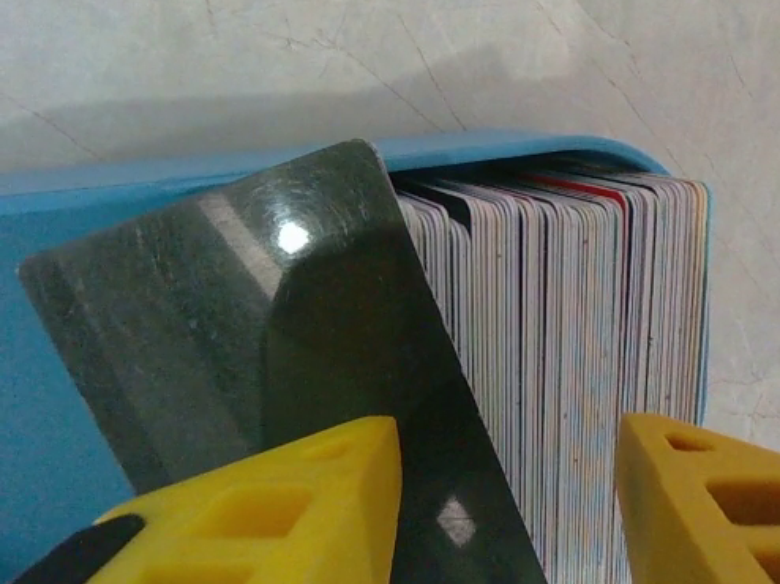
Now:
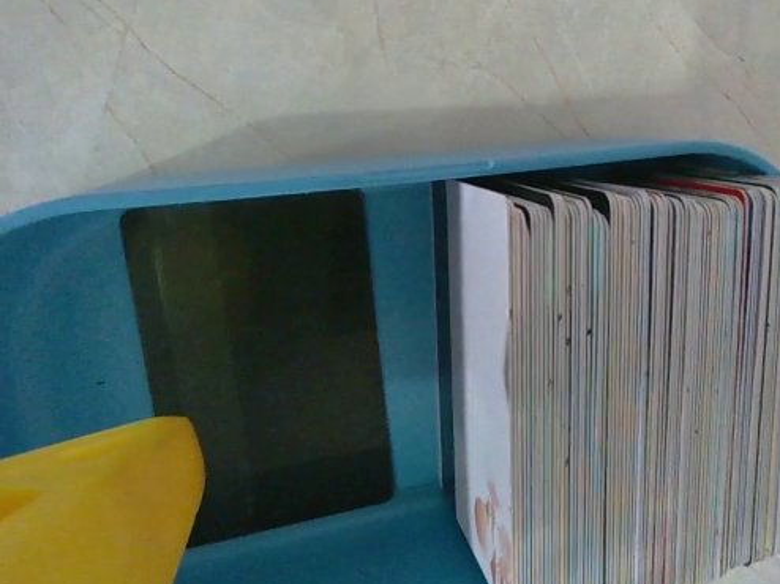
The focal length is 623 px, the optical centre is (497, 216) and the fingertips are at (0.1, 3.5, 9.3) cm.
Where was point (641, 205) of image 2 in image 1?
[508, 214]
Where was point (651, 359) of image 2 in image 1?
[523, 385]
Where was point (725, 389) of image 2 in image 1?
[606, 411]
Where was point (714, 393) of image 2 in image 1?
[594, 417]
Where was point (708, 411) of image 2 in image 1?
[588, 437]
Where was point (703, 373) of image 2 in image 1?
[581, 396]
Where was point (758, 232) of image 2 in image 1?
[639, 239]
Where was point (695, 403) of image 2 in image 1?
[574, 429]
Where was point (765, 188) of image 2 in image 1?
[646, 189]
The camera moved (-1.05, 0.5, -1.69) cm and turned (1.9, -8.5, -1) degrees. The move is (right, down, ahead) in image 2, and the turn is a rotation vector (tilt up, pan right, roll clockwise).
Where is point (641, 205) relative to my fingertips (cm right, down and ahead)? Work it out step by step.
Match in image 1: (508, 214)
Lens distortion: small
Without the rotation = (508, 214) rotated by (-1.9, 8.5, 1) degrees = (601, 236)
Shift in x = 601 - 641 = -40 px
Pixels from centre = 601 - 497 = 104 px
Depth = (focal length · move right - pixels from centre · move ahead) / shift = (623 · (-1.05) - 104 · (-1.69)) / (-40) = (-654.15 - (-175.76)) / (-40) = -478.39 / (-40) = 12.0 cm
Right of the camera = (x - centre x) · depth / focal length = (641 - 497) · 12.0 / 623 = 2.8 cm
Down from the camera = (y - centre y) · depth / focal length = (205 - 216) · 12.0 / 623 = -0.2 cm
From the fingertips = (right, down, depth) - fingertips = (2.8, -0.2, 12.0) - (0.1, 3.5, 9.3) = (2.7, -3.7, 2.7) cm
If I closed now, would that point be between the fingertips? no
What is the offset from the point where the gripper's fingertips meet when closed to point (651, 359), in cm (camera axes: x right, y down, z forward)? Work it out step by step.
Match in image 1: (523, 385)
Lens distortion: small
Without the rotation = (523, 385) rotated by (-1.9, 8.5, 1) degrees = (614, 412)
Shift in y = 412 - 359 = 53 px
Pixels from centre = 412 - 216 = 196 px
Depth = (focal length · move down - pixels from centre · move ahead) / shift = (623 · 0.5 - 196 · (-1.69)) / 53 = (311.5 - (-331.24)) / 53 = 642.74 / 53 = 12.1 cm
Right of the camera = (x - centre x) · depth / focal length = (651 - 497) · 12.1 / 623 = 3.0 cm
Down from the camera = (y - centre y) · depth / focal length = (359 - 216) · 12.1 / 623 = 2.8 cm
From the fingertips = (right, down, depth) - fingertips = (3.0, 2.8, 12.1) - (0.1, 3.5, 9.3) = (2.9, -0.7, 2.8) cm
If I closed now, would that point be between the fingertips? no
